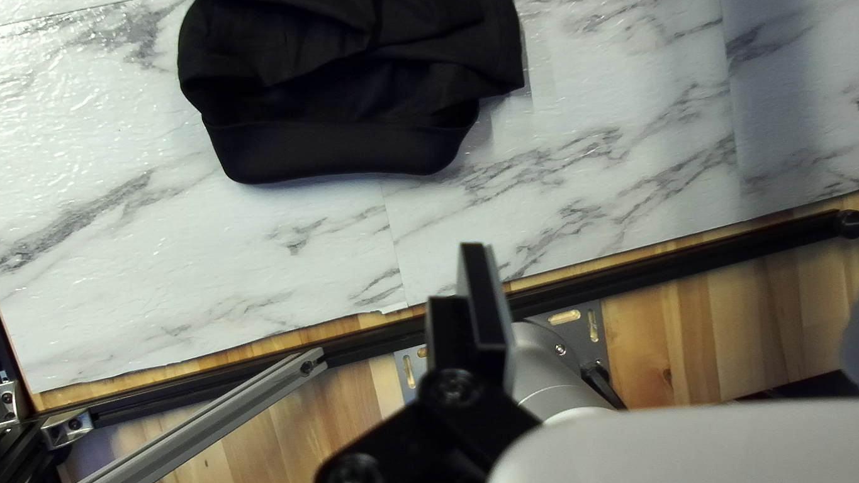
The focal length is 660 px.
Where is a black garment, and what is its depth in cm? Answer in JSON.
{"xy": [350, 29], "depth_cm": 48.0}
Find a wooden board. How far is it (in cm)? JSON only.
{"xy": [719, 334], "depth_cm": 61.1}
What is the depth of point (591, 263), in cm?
57.5
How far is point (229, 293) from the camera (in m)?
0.530
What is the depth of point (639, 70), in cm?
54.7
